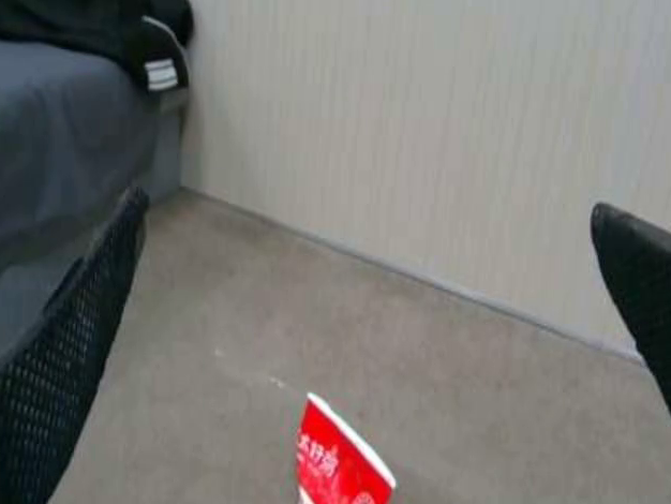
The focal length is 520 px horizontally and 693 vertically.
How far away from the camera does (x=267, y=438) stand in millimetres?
742

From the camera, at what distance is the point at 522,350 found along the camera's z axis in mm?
998

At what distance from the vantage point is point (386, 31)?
1.061m

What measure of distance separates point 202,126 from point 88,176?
0.382 meters

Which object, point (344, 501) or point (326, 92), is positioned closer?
point (344, 501)

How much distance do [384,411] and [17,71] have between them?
0.729 meters

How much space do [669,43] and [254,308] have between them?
815mm

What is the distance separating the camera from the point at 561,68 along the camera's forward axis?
3.155 ft

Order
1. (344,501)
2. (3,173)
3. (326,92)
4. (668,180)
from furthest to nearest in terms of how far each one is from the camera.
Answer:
(326,92)
(668,180)
(3,173)
(344,501)

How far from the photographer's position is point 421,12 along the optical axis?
3.374 ft

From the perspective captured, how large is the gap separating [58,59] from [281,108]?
0.458m

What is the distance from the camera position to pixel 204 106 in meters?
1.263

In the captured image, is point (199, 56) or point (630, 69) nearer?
point (630, 69)

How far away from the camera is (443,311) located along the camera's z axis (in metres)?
1.070

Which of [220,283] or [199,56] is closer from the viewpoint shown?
[220,283]

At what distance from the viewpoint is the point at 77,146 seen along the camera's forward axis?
901 mm

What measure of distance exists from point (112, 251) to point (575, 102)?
3.327ft

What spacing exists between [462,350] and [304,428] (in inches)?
15.78

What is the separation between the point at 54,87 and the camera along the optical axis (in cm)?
85.6

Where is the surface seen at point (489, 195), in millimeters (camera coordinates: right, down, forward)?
(312, -86, 1062)

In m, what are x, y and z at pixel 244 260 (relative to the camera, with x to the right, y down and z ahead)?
(-0.195, 0.013, 1.125)

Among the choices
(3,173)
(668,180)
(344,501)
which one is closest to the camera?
(344,501)

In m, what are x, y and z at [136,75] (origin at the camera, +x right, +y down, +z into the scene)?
(-0.401, -0.266, 1.039)
